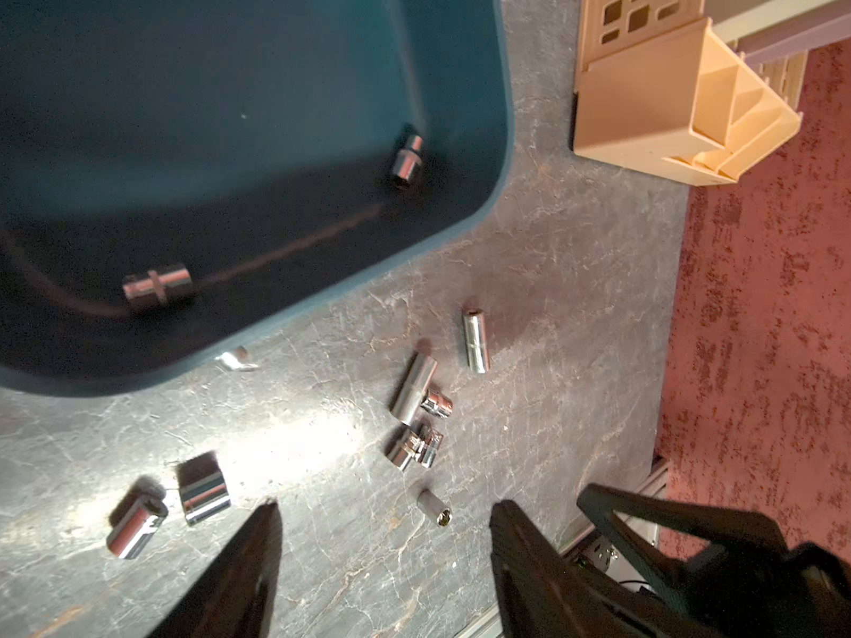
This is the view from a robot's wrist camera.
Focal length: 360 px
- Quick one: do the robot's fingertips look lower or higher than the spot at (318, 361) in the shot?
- lower
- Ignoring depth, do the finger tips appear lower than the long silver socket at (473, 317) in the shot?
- yes
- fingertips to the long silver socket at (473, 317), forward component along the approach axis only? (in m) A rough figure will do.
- about 0.19 meters
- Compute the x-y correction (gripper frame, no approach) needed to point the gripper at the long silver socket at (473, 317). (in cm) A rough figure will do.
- right by 7 centimeters / down by 4 centimeters
